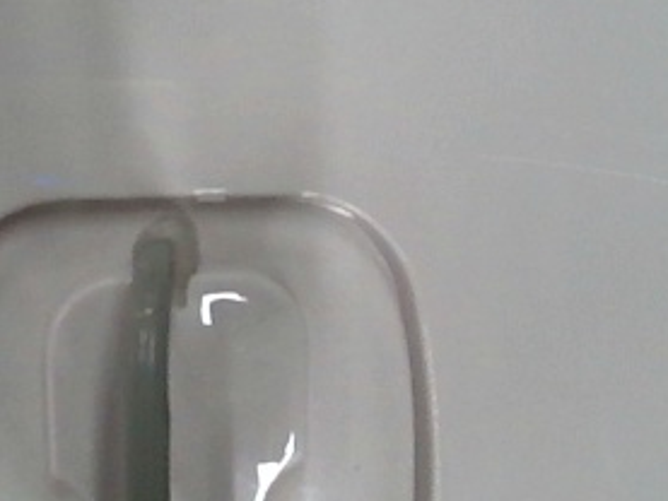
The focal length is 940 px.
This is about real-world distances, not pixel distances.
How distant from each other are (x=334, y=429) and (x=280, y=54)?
6.8cm

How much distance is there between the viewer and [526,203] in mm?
178

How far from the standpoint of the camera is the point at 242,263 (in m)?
0.16

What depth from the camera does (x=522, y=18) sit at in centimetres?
17.3

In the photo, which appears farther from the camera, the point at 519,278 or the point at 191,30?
the point at 519,278

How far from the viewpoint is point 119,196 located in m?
0.16

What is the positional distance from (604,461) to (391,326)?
0.175 ft

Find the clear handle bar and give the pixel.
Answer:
(157, 372)

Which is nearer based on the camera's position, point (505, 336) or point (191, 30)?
point (191, 30)

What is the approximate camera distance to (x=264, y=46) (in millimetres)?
162

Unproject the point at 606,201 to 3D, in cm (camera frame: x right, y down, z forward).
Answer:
(5.1, -0.9, 18.2)

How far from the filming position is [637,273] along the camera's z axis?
7.33 inches

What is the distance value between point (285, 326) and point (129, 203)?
35 millimetres

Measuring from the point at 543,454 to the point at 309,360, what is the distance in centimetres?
5.3

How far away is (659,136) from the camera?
183mm

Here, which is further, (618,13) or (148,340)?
(618,13)

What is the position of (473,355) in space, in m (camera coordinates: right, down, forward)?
(0.026, 0.020, 0.180)

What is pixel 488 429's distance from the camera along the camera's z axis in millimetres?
183
